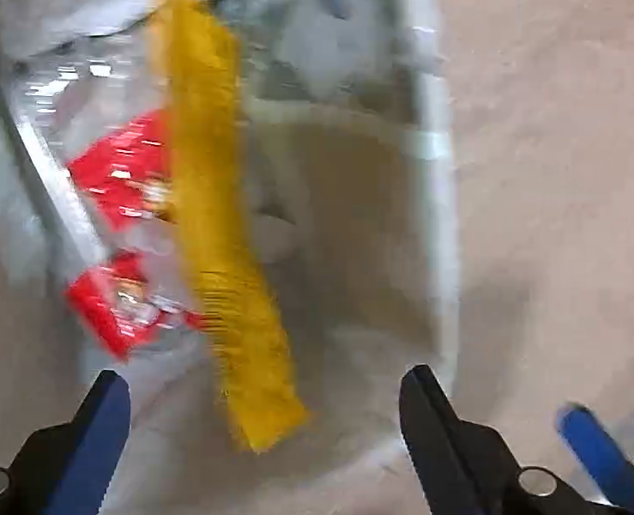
1. What's the range from the camera to the red wrapper at (123, 177)?
Its depth is about 0.268 meters.
2. is the camera less than 0.3 meters away from the point at (43, 275)
True or false?
true
3. Range to the point at (538, 133)?
Depth: 0.405 meters.
4. camera to the point at (94, 217) distance pls
About 0.269 meters from the camera.
5. Could you estimate how far the point at (160, 478) is from the camera?
Maybe 0.214 meters.
